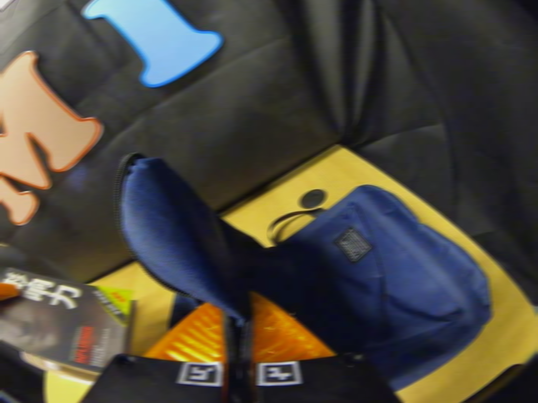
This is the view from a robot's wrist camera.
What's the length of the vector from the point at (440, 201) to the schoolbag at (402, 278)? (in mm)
About 551 millimeters
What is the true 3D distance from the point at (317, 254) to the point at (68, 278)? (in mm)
About 769 millimeters
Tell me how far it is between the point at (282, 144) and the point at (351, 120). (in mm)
About 181 millimeters
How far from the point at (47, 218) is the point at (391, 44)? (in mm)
About 918 millimeters
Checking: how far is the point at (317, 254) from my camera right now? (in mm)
About 294 millimeters
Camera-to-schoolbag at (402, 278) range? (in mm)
About 215 millimeters
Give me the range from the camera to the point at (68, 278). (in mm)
About 550 millimeters
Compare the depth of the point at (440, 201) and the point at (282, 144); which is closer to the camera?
The point at (282, 144)
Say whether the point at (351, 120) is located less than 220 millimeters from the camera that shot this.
No
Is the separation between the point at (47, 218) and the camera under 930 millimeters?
Yes
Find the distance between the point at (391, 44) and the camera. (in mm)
About 387 millimeters
